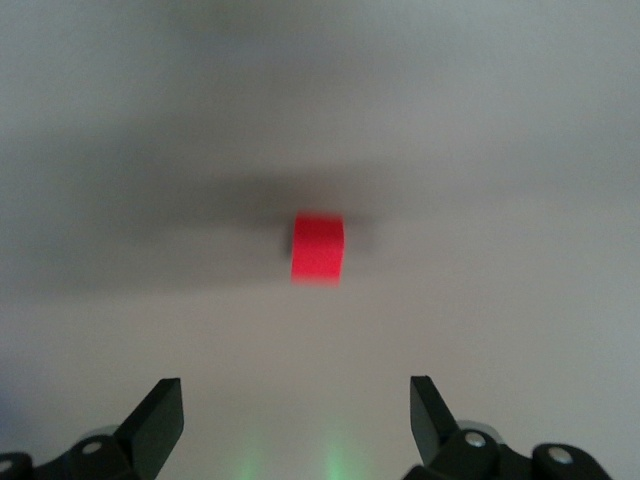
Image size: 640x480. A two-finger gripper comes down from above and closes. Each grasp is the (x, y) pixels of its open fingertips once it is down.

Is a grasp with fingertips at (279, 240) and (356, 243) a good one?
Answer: Yes

